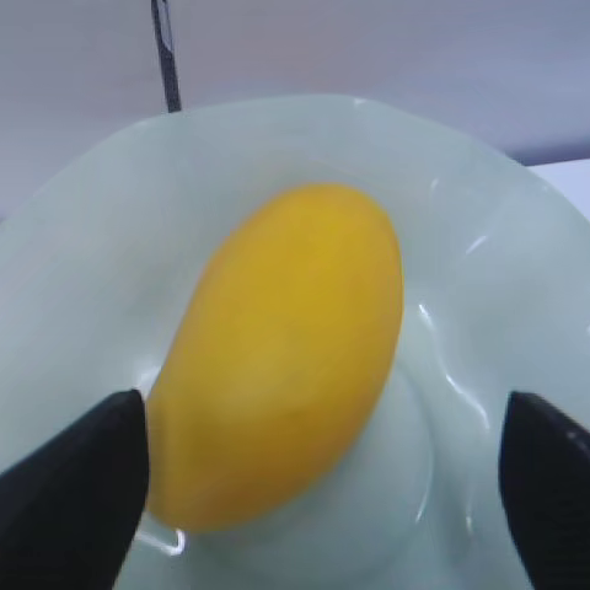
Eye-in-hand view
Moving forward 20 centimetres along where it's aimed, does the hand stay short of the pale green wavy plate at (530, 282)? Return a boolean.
false
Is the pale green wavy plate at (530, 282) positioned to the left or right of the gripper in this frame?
From the hand's current position, the pale green wavy plate at (530, 282) is to the right.
